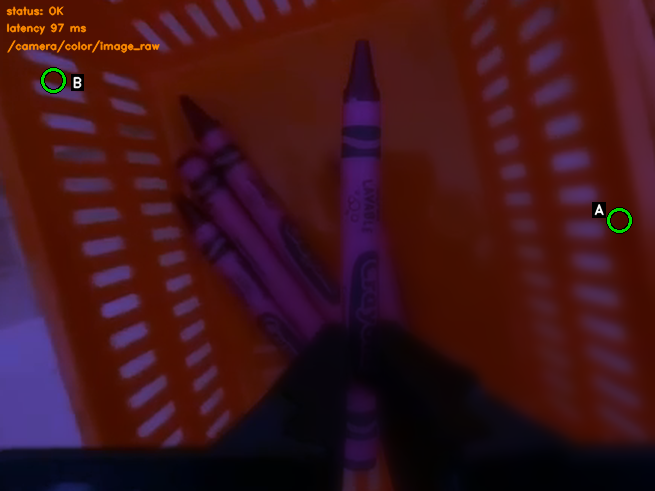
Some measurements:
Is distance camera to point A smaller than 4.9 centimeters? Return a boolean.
False
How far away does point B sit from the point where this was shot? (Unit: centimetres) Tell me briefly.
10.4 centimeters, roughly.
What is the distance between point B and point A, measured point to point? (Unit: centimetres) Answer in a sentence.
The distance is about 11.7 centimeters.
